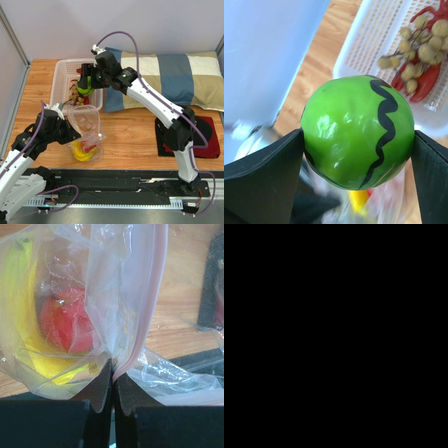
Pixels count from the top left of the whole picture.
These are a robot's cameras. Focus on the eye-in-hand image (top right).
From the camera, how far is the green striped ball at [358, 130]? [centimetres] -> About 10.8 centimetres
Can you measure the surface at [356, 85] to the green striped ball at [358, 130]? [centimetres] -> About 3.0 centimetres
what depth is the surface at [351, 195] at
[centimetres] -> About 44.4 centimetres
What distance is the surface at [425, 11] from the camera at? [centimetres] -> About 40.9 centimetres
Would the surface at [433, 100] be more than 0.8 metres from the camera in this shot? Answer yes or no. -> No
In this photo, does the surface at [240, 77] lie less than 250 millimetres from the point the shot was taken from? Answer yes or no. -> No
